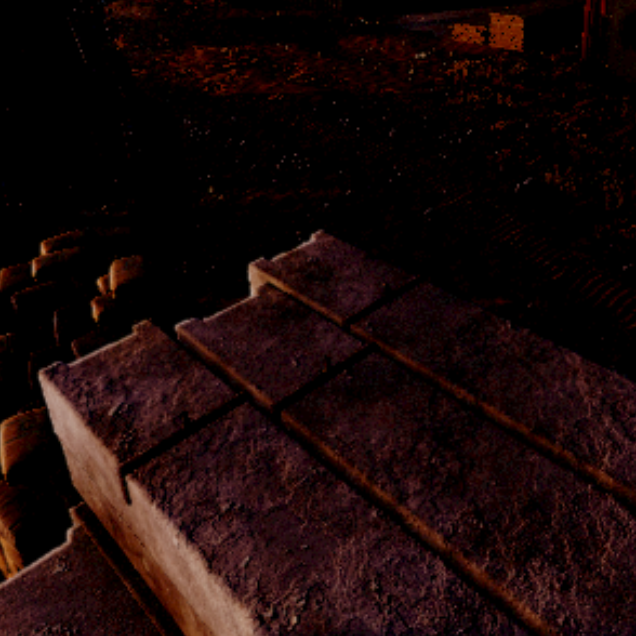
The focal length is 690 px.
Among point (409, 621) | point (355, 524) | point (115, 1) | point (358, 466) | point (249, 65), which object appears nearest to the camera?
point (409, 621)

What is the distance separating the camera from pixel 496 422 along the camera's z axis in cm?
294

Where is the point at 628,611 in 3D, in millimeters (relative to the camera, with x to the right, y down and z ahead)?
(955, 869, 2258)

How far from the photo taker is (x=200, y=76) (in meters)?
19.0

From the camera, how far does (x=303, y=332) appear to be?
11.7ft

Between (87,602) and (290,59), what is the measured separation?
18.9 m

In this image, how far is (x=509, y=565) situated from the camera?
7.95ft

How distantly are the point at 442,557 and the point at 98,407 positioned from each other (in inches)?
63.9

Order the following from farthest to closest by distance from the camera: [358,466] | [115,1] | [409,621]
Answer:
[115,1] → [358,466] → [409,621]

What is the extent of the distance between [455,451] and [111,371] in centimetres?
165

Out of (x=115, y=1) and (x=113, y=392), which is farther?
(x=115, y=1)

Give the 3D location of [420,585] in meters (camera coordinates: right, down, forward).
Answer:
(0.34, 0.83, 2.41)

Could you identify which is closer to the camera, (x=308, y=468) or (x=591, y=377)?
(x=308, y=468)

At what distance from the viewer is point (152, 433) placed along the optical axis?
3082 mm

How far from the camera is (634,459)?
8.89ft

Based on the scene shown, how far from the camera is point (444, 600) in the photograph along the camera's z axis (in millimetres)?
2355

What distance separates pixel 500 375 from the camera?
3.17m

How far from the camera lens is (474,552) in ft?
8.12

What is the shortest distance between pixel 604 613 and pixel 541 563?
23cm

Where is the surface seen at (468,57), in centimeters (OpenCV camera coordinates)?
(443, -765, 1905)

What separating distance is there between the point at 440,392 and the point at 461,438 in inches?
10.8

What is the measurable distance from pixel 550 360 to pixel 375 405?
2.79 ft

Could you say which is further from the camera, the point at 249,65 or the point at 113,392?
the point at 249,65
